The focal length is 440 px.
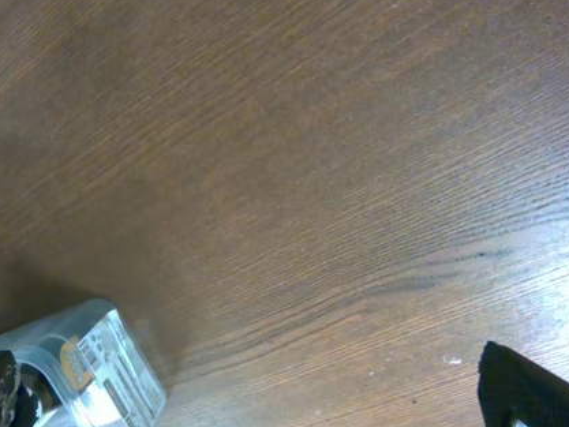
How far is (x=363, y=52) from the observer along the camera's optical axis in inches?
10.81

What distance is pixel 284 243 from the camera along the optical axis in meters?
0.314

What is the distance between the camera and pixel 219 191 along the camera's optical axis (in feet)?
1.014

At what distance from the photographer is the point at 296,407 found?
13.83 inches

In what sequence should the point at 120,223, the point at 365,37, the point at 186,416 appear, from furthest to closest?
the point at 186,416 → the point at 120,223 → the point at 365,37

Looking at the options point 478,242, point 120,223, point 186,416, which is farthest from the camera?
point 186,416

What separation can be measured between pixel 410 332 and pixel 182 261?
171mm

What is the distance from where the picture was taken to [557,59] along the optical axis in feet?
0.872

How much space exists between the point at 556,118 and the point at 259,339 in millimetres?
240

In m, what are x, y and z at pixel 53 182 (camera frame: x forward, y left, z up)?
(0.322, 0.178, 0.024)

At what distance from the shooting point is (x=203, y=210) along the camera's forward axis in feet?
1.031

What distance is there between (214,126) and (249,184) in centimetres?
4.6

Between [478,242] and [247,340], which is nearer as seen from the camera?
[478,242]

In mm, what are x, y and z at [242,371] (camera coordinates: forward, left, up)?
(348, 34, -125)

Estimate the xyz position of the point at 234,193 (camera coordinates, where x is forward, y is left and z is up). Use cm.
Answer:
(30.8, 3.6, 1.4)

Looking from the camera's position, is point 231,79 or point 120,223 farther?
point 120,223

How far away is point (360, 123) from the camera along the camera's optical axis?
0.286 m

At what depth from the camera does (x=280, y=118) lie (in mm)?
291

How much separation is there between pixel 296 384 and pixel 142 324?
0.131 m

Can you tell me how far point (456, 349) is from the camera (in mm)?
322

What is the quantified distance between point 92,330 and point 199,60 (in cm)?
20.4

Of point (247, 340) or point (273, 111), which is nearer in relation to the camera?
point (273, 111)

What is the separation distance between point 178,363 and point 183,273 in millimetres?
82
